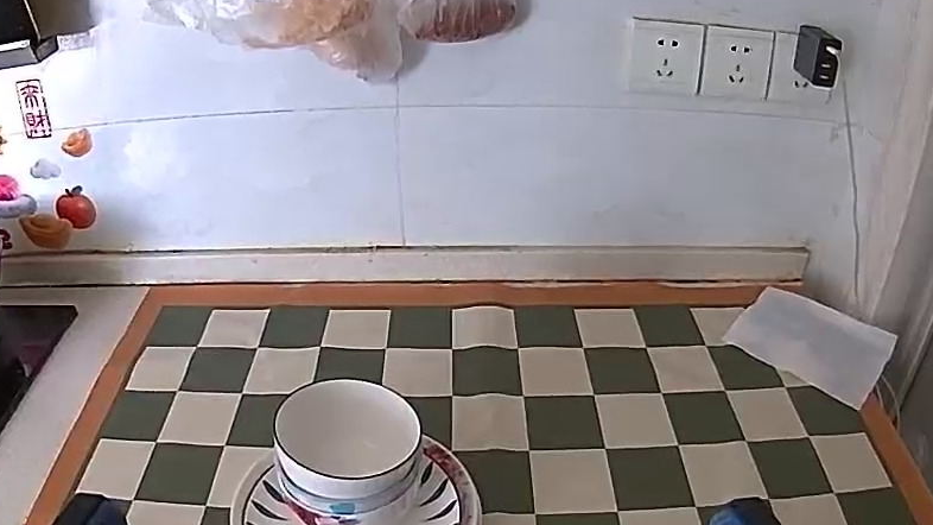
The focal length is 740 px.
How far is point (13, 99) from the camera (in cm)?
83.0
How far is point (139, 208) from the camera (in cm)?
91.5
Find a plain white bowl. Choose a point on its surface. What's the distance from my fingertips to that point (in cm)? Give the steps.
Where the fingertips would meet: pixel (423, 508), depth ≈ 12.9 cm
Plain white bowl: pixel (344, 435), depth ≈ 55.3 cm
Forward = object depth − fingertip depth = 55.3 − 12.9 = 42.4 cm
Right of the fingertips ≈ -5.6 cm
Down from the fingertips ≈ 6.2 cm
Straight-line distance = √(forward² + right² + down²) = √(42.4² + (-5.6)² + 6.2²) = 43.2 cm
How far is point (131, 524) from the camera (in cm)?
61.6
